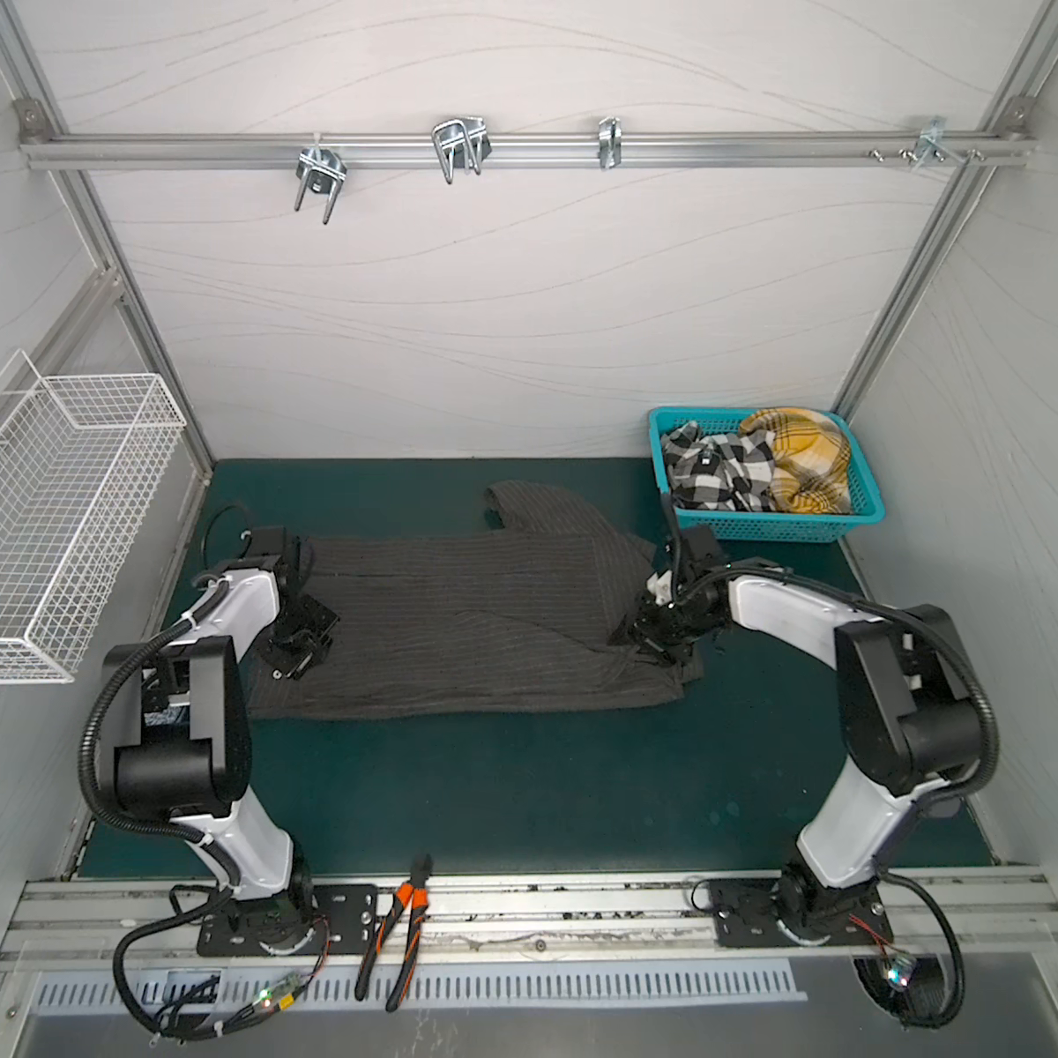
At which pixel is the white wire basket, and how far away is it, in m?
(22, 531), 0.720 m
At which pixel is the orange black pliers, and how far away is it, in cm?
(413, 890), 75.9 cm
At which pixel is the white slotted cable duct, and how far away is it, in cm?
(605, 982), 71.4 cm
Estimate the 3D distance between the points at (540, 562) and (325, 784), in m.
0.475
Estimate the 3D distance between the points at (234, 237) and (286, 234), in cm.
7.8
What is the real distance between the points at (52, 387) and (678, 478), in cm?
91.6
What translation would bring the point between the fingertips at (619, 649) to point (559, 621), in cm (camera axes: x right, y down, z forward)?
-8.2, -3.2, 6.1
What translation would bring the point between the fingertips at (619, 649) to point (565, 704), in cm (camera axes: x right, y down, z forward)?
-8.4, 7.1, -3.9
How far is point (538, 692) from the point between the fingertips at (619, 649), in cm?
13.7
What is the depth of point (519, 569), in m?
1.081
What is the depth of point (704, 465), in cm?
110.6
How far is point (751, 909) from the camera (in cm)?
75.3
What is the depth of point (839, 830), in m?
0.609
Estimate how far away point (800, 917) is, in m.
0.684
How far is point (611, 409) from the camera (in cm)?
119.3
